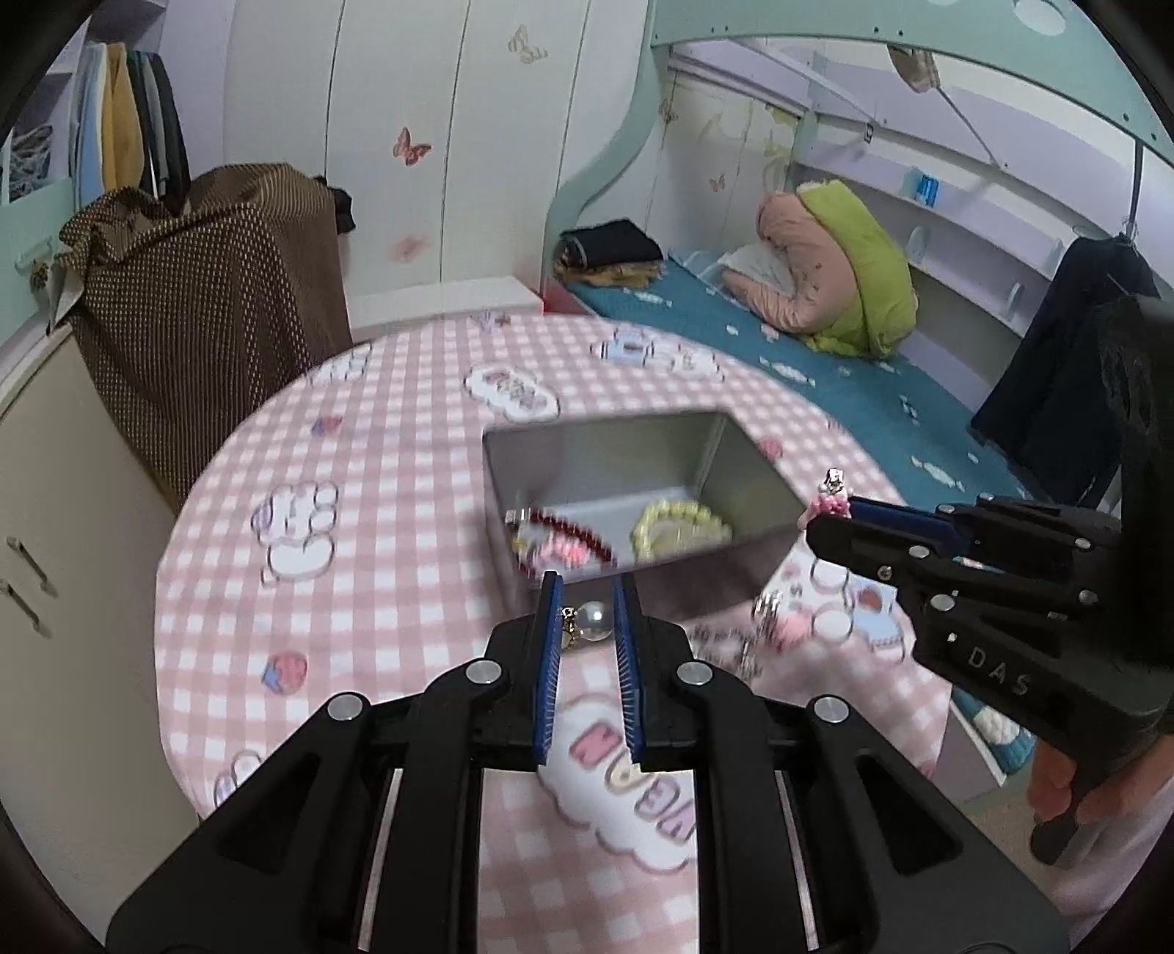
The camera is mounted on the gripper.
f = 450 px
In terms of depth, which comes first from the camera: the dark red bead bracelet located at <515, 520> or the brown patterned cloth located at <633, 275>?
dark red bead bracelet
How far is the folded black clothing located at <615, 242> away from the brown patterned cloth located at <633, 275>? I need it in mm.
127
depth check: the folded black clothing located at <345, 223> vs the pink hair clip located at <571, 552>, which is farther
folded black clothing
